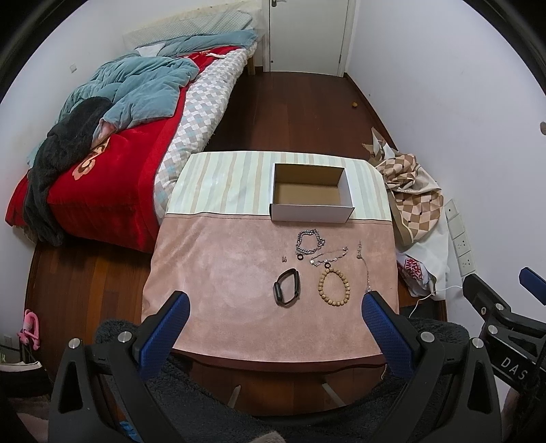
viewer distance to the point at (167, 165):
52 centimeters.
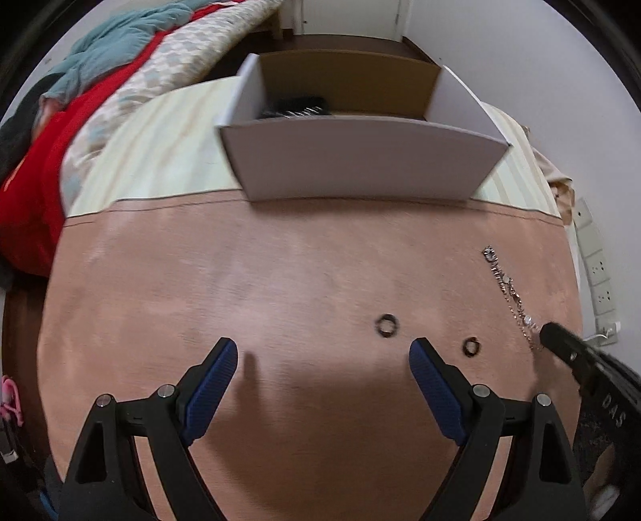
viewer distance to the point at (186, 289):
14 centimeters.
